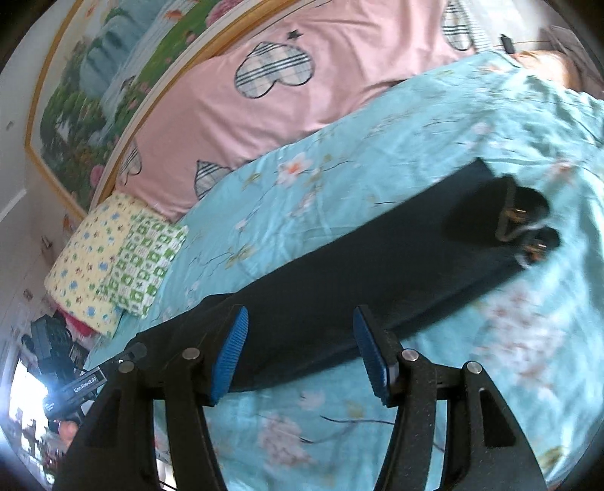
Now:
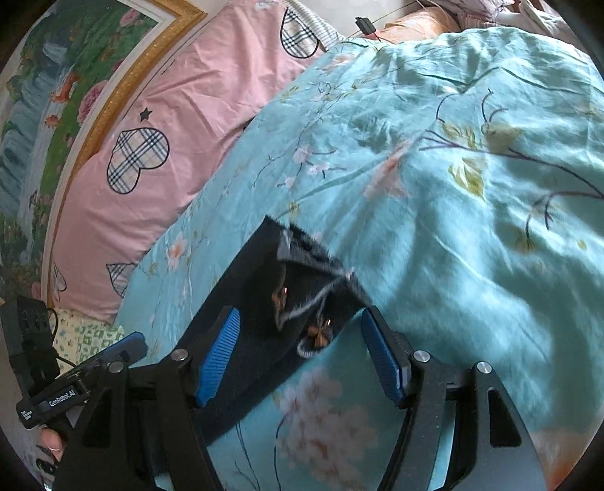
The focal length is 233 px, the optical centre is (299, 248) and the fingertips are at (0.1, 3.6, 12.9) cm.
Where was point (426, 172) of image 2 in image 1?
[586, 183]
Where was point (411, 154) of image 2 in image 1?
[579, 167]
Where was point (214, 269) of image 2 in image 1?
[370, 189]
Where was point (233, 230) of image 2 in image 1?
[398, 163]
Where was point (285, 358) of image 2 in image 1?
[505, 265]
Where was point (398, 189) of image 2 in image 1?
[573, 184]
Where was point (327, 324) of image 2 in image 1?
[540, 247]
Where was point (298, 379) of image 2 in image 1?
[507, 289]
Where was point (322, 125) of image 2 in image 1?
[500, 115]
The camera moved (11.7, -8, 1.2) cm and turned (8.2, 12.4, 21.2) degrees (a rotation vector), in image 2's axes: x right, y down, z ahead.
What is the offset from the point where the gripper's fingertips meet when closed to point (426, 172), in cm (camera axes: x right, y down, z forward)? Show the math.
In image 1: (586, 183)
Lens distortion: too large to triangulate
Depth by eye ~ 11.4 cm
Right of the camera ~ 7.2 cm
Down from the camera ~ -4.3 cm
From the fingertips = (right, down, depth) - fingertips = (7.2, -4.3, 11.4) - (0.1, 3.6, 12.9) = (7.1, -7.9, -1.5) cm
If I closed now, would that point be between the fingertips? no
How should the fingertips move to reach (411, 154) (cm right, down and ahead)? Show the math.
In image 1: (579, 167)
Lens distortion: too large to triangulate
Depth by eye ~ 12.2 cm
Right of the camera ~ 6.8 cm
Down from the camera ~ -5.8 cm
From the fingertips = (right, down, depth) - fingertips = (6.8, -5.8, 12.2) - (0.1, 3.6, 12.9) = (6.7, -9.4, -0.7) cm
If I closed now, would that point be between the fingertips? no
